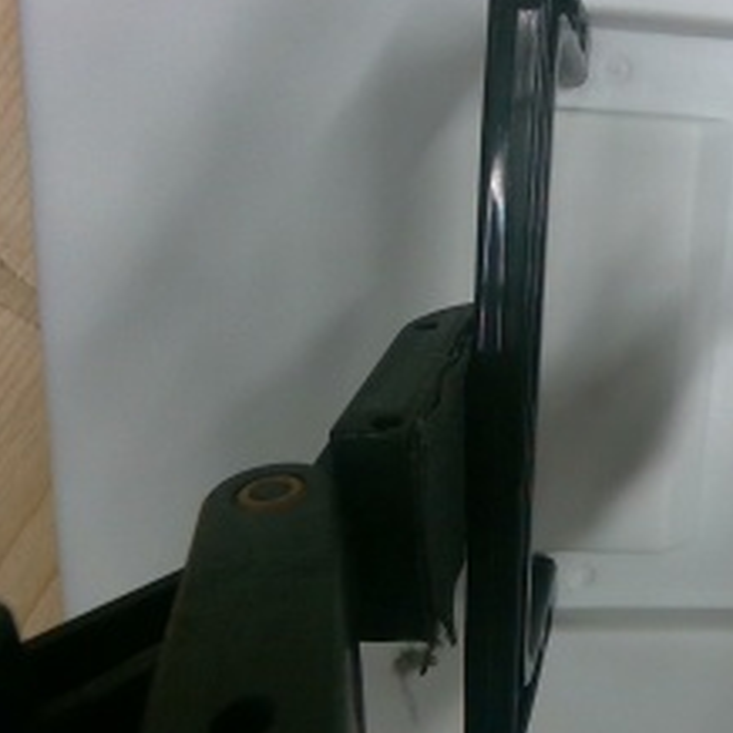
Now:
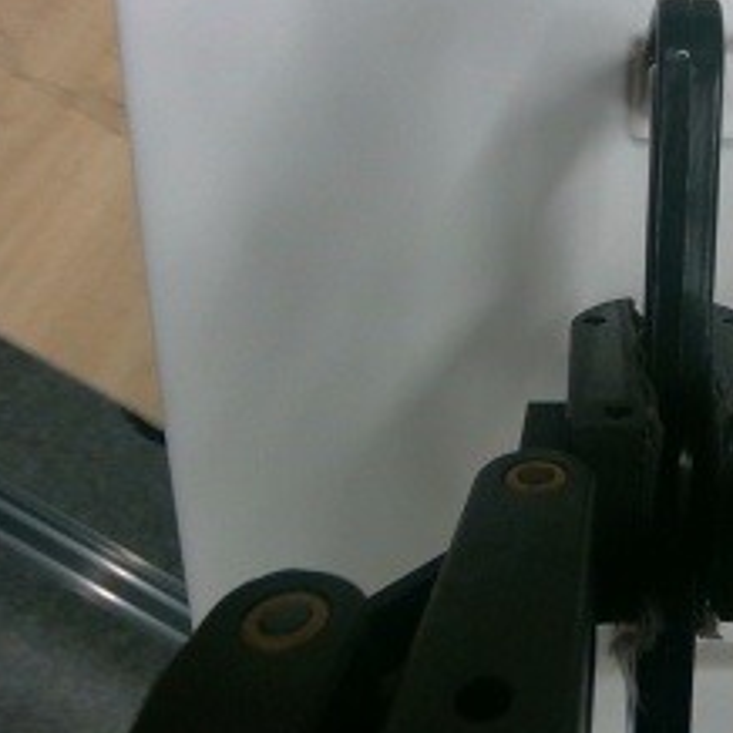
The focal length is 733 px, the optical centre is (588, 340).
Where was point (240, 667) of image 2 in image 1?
on the gripper
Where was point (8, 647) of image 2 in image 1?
out of view
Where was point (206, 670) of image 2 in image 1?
on the gripper
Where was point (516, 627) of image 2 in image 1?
on the gripper
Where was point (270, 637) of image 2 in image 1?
on the gripper
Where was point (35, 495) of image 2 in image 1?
out of view
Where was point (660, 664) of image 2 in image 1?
on the gripper
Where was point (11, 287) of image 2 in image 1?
out of view
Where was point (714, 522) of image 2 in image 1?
on the gripper
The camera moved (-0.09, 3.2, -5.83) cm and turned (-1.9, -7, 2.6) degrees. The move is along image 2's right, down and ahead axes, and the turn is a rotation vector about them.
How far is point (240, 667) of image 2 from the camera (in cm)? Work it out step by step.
Match in image 1: it moves with the camera, so can't triangulate
Depth by eye: about 5.4 cm
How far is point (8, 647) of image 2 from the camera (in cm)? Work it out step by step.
Match in image 1: out of view, so can't triangulate
Depth by eye: about 101.9 cm
